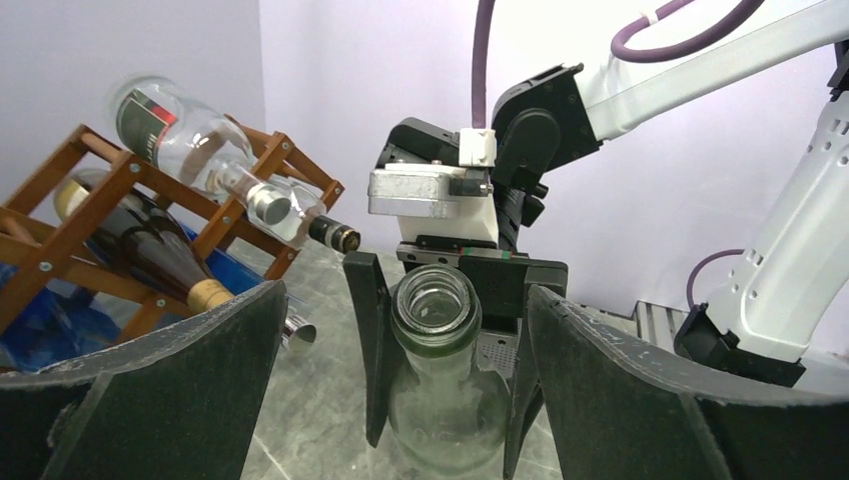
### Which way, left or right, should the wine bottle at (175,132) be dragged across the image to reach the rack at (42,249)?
Left.

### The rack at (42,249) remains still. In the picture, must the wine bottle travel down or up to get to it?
Down.

